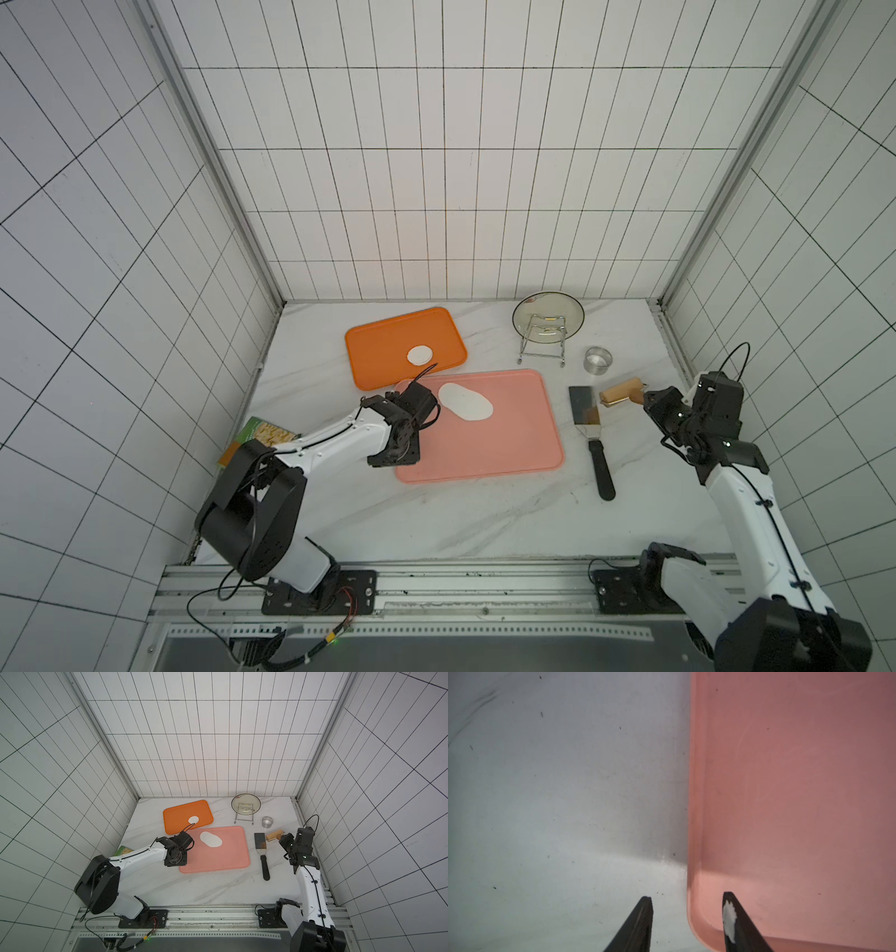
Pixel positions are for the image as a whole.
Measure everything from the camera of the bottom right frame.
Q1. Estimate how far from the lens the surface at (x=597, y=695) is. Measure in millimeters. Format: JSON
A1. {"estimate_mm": 110}

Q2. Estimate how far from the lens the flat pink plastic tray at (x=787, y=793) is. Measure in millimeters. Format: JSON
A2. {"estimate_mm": 102}

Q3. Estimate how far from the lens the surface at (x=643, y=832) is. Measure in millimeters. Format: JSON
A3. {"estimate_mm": 124}

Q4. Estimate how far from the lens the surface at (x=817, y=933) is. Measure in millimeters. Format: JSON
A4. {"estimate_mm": 120}

